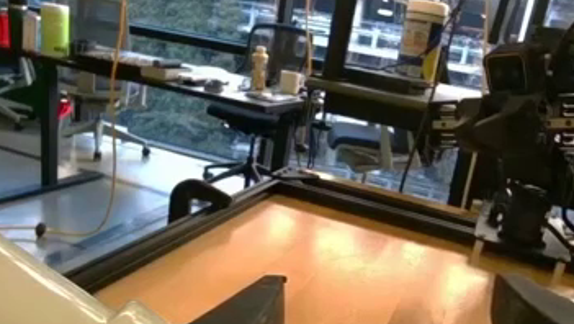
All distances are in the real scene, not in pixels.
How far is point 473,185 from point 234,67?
2.763 metres

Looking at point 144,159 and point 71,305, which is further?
point 144,159

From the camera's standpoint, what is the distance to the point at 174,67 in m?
2.369

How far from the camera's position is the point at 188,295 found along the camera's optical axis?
48.2cm

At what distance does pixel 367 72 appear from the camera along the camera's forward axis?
3.750 feet

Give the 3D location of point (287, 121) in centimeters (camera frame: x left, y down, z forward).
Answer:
(-0.5, -17.1, 234.1)

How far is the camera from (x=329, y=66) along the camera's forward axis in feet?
3.741

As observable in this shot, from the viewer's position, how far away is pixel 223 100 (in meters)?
2.094

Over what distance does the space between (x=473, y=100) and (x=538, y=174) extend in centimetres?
15.5

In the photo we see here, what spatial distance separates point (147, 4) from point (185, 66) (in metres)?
1.428

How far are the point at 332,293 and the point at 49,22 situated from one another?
7.386 ft

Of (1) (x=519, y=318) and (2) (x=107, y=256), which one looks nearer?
(1) (x=519, y=318)

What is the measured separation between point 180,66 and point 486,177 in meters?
1.760

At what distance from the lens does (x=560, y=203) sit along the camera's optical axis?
0.661 metres

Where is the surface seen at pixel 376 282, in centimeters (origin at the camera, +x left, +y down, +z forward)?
(-9.9, 13.1, 56.5)

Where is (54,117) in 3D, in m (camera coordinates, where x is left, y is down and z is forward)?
(1.276, -0.242, 3.049)

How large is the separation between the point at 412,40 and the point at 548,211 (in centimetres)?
78.2

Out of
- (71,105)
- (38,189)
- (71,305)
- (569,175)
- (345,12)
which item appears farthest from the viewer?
(71,105)

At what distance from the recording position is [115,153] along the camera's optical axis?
3.610 meters

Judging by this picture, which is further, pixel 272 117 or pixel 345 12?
pixel 272 117

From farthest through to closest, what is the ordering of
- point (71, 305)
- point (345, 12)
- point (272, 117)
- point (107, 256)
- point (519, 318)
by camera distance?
point (272, 117) > point (345, 12) > point (107, 256) > point (71, 305) > point (519, 318)

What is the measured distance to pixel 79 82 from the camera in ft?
11.911

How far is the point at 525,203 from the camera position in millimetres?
684
